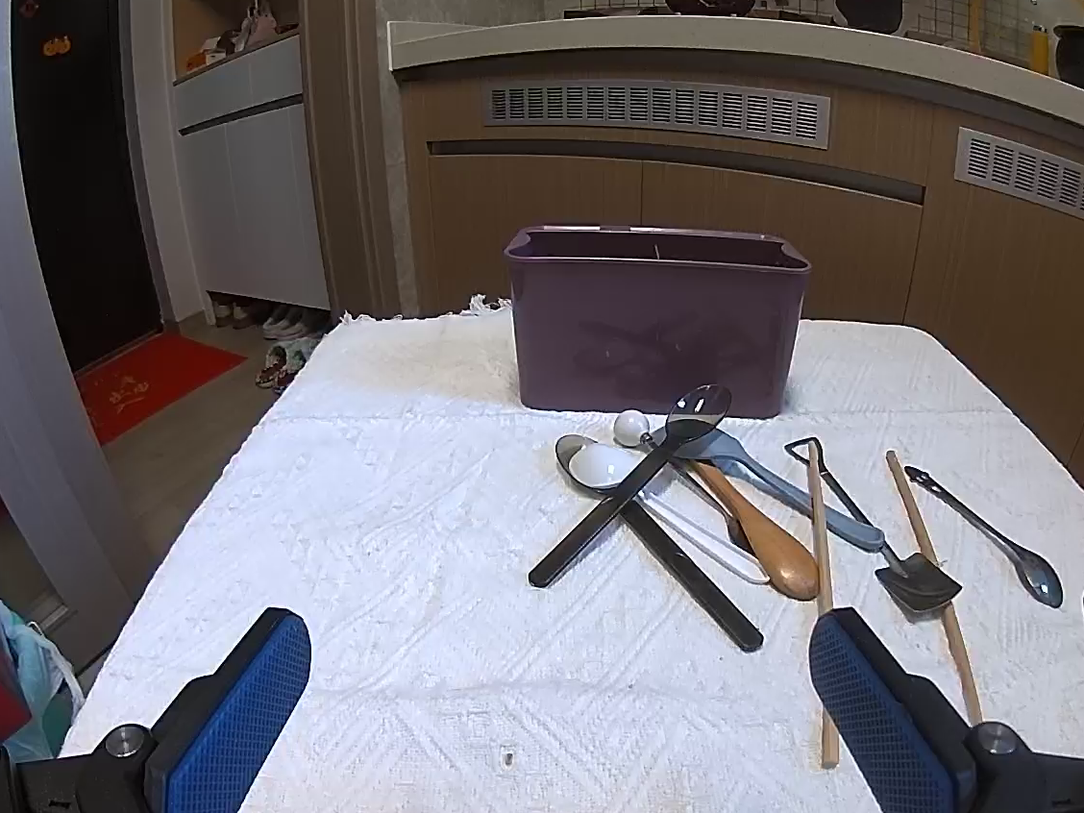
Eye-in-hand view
Destination is the purple utensil box at (624, 317). Moving the grey spoon at (1035, 574) there: closer to the camera or farther from the camera?
A) closer B) farther
B) farther
The grey spoon at (1035, 574) stays put; if you carried the wooden spoon at (790, 565) there, would you move it right or left across the image?
A) right B) left
A) right
Which 3D move takes the white spoon at (598, 465) to the wooden spoon at (790, 565), stated as camera left/right, up/down and forward/back distances?
A) right 9 centimetres, down 4 centimetres, back 7 centimetres B) right 9 centimetres, up 4 centimetres, back 7 centimetres C) left 9 centimetres, up 4 centimetres, back 7 centimetres D) left 9 centimetres, down 4 centimetres, back 7 centimetres
A) right 9 centimetres, down 4 centimetres, back 7 centimetres
